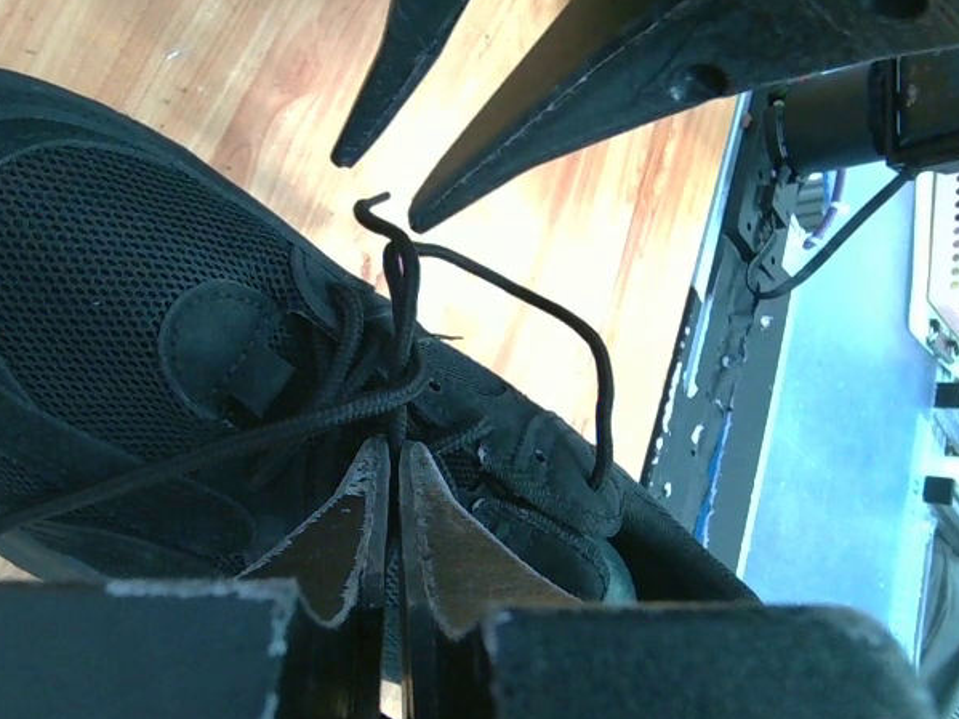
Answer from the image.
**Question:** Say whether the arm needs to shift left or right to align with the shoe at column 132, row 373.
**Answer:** Left

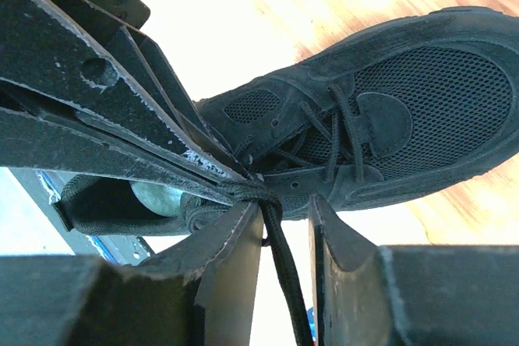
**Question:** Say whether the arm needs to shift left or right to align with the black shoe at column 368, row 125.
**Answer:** Right

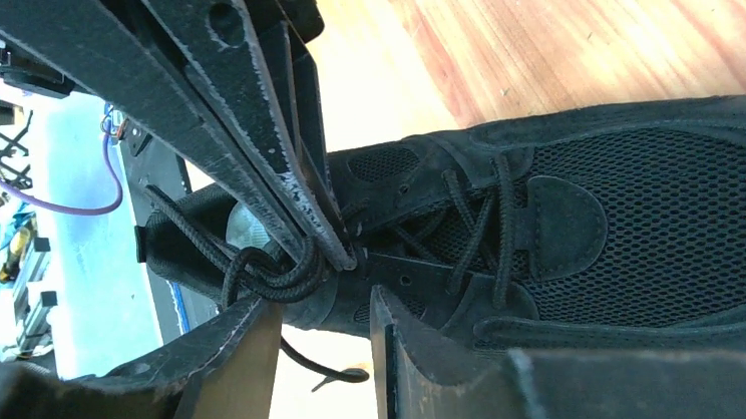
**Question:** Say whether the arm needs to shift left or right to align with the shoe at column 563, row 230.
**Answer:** Right

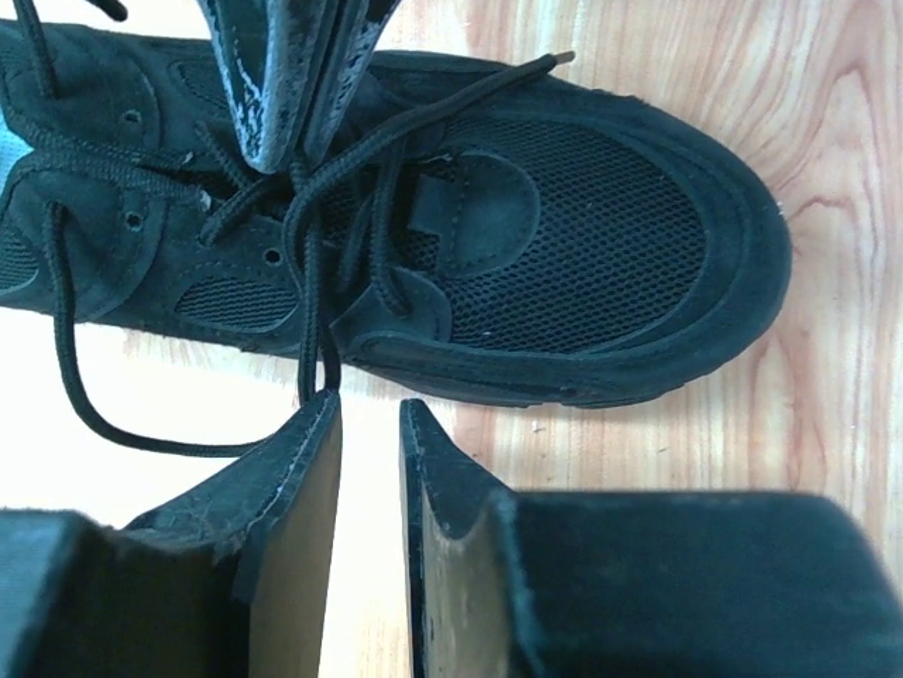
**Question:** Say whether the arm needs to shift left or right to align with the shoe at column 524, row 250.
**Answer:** Right

